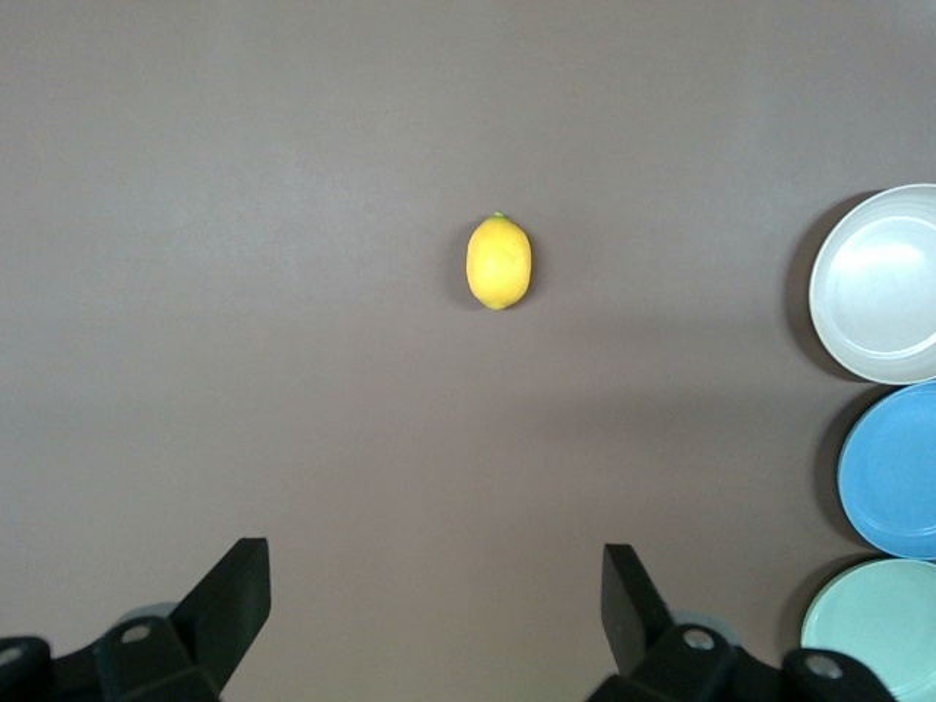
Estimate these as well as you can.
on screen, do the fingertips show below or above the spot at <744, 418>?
Below.

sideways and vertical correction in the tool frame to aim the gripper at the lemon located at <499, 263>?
Right: 3.5 centimetres and up: 11.6 centimetres.

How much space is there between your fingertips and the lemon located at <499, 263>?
Roughly 39.4 centimetres.

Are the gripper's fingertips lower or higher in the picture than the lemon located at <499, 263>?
Lower.

